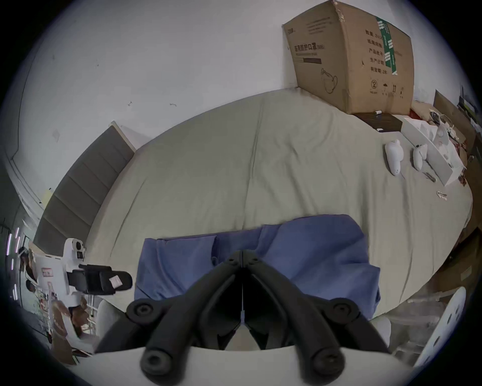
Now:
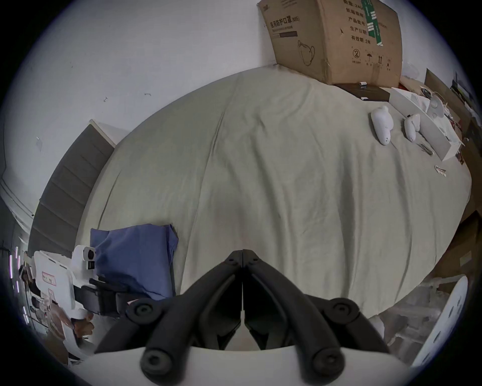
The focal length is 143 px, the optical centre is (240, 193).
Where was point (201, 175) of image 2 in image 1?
[242, 194]
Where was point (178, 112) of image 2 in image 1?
[206, 128]
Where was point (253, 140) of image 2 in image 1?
[288, 167]
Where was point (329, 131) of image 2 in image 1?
[351, 163]
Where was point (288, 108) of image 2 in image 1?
[316, 138]
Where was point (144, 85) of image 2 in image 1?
[170, 95]
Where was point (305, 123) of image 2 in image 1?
[331, 154]
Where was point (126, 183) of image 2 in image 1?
[155, 191]
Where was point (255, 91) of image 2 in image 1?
[282, 116]
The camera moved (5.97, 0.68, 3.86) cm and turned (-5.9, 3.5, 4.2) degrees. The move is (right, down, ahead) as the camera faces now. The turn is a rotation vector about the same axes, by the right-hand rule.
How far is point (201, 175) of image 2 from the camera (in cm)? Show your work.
In image 1: (242, 194)
Lens distortion: small
Corrected for the turn = (242, 194) rotated by (5.9, -3.5, -4.2) degrees = (233, 179)
Parallax in x = 233 - 201 = 32 px
Pixels from centre = 233 - 240 = -7 px
Depth = (focal length · move right - pixels from centre · move ahead) / parallax = (143 · 5.97 - (-7) · 3.86) / 32 = (853.71 - (-27.02)) / 32 = 880.73 / 32 = 27.5 cm
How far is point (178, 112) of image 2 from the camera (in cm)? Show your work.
In image 1: (206, 128)
Lens distortion: too large to triangulate
Estimated depth ≈ 56.7 cm
